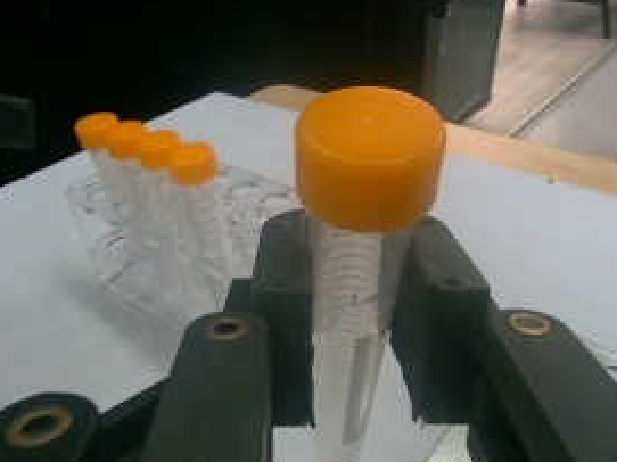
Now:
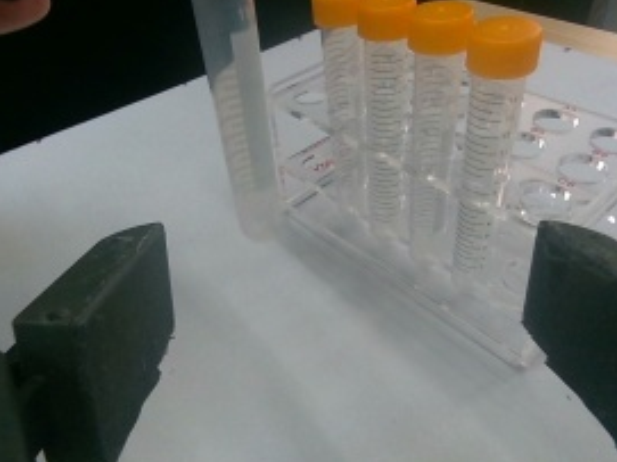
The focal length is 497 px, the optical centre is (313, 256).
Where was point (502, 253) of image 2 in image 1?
hidden
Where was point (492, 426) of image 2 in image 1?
hidden
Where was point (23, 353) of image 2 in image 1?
on the gripper
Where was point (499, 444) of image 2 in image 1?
hidden
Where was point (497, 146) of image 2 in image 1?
[210, 229]
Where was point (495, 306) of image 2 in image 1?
hidden
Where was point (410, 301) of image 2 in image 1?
hidden
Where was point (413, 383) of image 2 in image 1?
hidden
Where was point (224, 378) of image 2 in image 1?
hidden
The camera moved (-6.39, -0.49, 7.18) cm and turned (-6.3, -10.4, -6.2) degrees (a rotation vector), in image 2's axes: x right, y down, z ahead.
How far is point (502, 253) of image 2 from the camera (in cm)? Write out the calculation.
Match in image 1: hidden, so can't triangulate
Depth by eye ≈ 19.2 cm
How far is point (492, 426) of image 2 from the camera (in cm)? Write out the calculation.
Match in image 1: hidden, so can't triangulate
Depth by eye ≈ 18.5 cm
